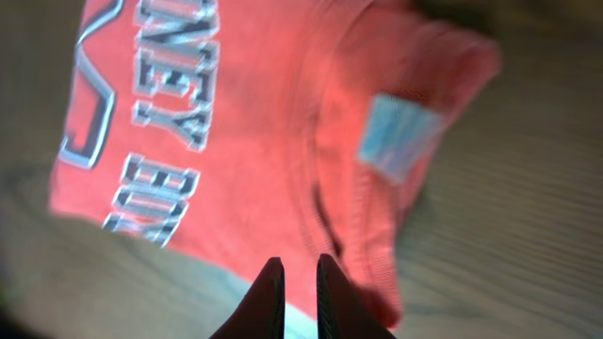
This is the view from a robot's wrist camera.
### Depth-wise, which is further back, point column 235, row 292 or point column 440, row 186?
Point column 235, row 292.

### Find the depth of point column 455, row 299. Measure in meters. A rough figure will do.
0.21 m.

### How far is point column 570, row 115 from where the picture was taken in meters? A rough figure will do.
0.17 m.

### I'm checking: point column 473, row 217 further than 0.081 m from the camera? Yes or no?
Yes.

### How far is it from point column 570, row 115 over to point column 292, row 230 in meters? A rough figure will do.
0.18 m.

